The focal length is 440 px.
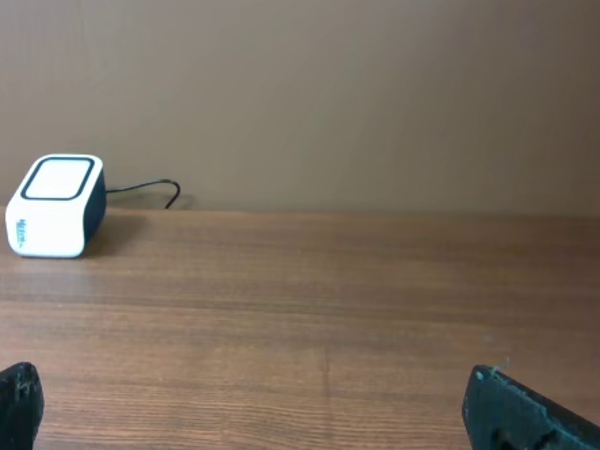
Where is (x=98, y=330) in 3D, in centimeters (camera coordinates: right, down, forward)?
(-18.0, 9.4, 37.5)

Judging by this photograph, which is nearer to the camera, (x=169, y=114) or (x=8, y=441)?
(x=8, y=441)

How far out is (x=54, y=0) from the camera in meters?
0.51

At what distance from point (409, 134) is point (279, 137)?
0.579ft

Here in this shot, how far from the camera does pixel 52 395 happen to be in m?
0.31

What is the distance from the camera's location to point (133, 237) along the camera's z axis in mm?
531

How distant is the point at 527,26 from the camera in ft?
1.87

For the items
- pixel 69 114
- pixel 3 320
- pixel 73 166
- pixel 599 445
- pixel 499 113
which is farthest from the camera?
pixel 499 113

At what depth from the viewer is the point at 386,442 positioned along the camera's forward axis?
300 mm

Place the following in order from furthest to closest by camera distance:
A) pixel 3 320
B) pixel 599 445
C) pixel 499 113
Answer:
pixel 499 113 > pixel 3 320 > pixel 599 445

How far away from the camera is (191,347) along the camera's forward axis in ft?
1.20

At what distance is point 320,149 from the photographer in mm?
612

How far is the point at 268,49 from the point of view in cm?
55.2

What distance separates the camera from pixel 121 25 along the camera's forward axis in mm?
523

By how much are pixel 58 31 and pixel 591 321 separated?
67.3 cm

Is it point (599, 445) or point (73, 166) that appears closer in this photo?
point (599, 445)

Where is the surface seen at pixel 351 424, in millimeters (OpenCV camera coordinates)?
(35, 139, 311)

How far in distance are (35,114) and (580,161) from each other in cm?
75.3

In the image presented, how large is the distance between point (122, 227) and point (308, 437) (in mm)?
378

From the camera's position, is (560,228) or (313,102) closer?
(313,102)

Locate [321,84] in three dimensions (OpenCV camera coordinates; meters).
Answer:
(0.027, -0.182, 0.576)

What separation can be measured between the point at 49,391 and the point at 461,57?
58.0cm

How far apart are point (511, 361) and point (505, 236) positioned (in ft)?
0.85
